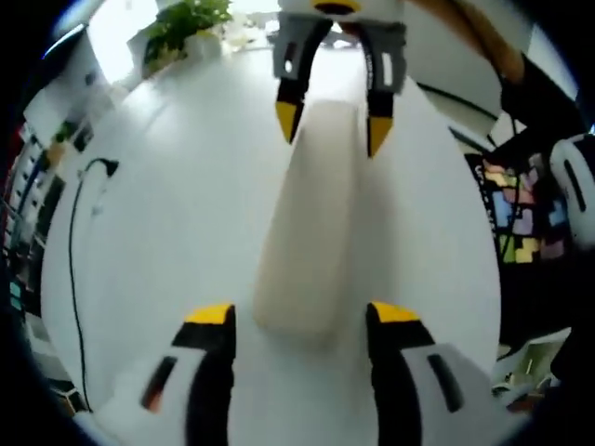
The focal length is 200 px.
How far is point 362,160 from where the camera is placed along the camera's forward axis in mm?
191

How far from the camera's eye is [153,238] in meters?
0.166

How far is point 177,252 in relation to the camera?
158 millimetres

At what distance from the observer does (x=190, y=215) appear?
0.175 m

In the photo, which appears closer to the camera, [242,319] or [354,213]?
[242,319]

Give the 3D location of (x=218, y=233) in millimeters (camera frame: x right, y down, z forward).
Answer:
(-76, 13, 164)

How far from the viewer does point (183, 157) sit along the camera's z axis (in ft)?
0.706

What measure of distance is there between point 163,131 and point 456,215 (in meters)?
0.455

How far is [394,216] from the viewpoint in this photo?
0.529 ft

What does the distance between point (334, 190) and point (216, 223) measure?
0.362 feet

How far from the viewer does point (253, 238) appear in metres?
0.160

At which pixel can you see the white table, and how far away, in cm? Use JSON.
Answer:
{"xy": [167, 204], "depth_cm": 18.3}

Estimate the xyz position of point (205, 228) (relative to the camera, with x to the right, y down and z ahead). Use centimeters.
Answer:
(-9.2, 0.9, 16.7)

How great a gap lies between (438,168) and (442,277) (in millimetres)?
127

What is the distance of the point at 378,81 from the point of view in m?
0.114

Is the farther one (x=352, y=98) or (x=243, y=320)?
(x=352, y=98)

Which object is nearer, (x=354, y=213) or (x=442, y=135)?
(x=354, y=213)

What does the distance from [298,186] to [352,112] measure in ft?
0.396

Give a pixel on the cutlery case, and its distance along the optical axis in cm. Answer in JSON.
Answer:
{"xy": [310, 215], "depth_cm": 13.8}
